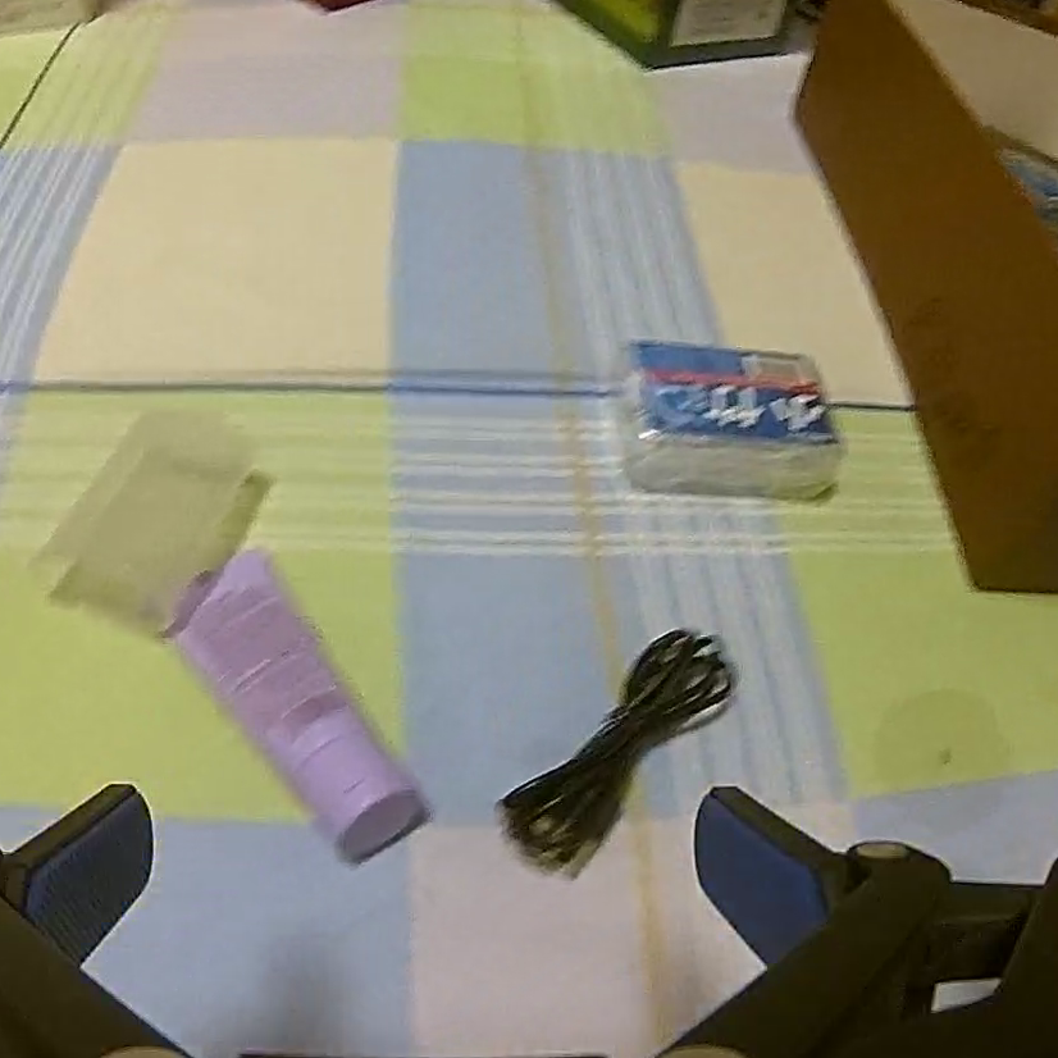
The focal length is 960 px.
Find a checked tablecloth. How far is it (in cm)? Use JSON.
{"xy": [259, 229], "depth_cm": 40.9}
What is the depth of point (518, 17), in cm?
54.1
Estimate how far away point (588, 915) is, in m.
0.261
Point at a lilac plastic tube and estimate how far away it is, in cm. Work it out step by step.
Location: (297, 703)
Opposite edges: (252, 739), (341, 680)
Size in pixels = sqrt((341 - 252)^2 + (739 - 680)^2) = 107 px
Real size ≈ 3.0 cm
Distance from the camera = focal length * real size / size in pixels = 960 * 3.0 / 107 = 26.9 cm
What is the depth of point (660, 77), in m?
0.513
